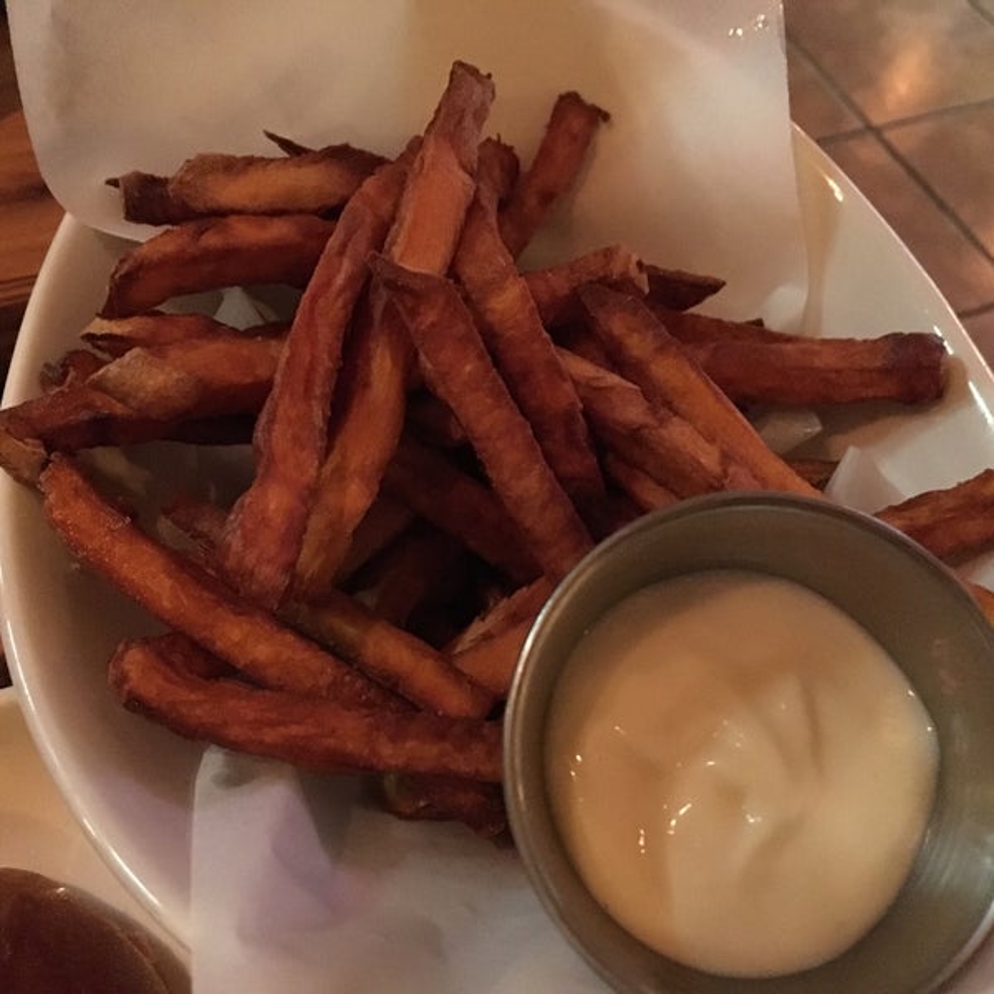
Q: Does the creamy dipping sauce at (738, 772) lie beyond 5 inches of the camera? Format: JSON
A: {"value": true}
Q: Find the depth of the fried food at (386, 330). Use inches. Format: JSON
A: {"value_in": 10.5}
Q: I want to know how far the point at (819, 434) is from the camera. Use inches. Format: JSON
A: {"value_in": 12.5}
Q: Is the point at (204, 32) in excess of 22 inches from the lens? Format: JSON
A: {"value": false}
